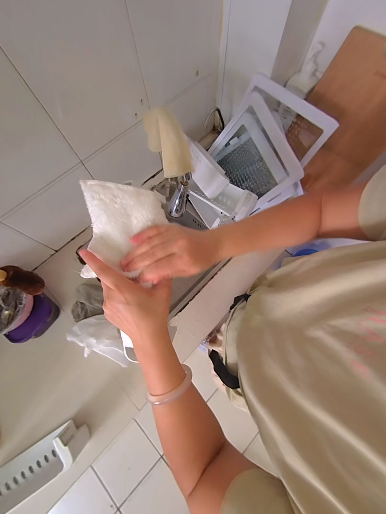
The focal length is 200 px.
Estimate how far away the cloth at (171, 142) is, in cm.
42.5
